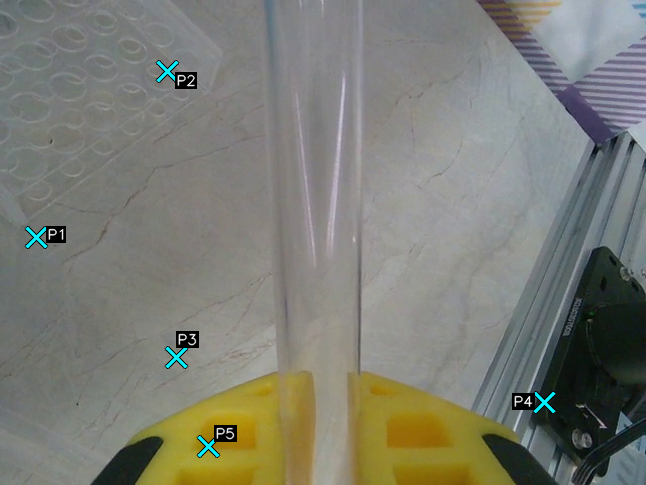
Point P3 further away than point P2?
Nope.
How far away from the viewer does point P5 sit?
2.8 in.
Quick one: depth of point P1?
7.2 in.
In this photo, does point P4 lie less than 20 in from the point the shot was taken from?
Yep.
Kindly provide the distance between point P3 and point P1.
3.4 in.
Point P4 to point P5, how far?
11.6 in.
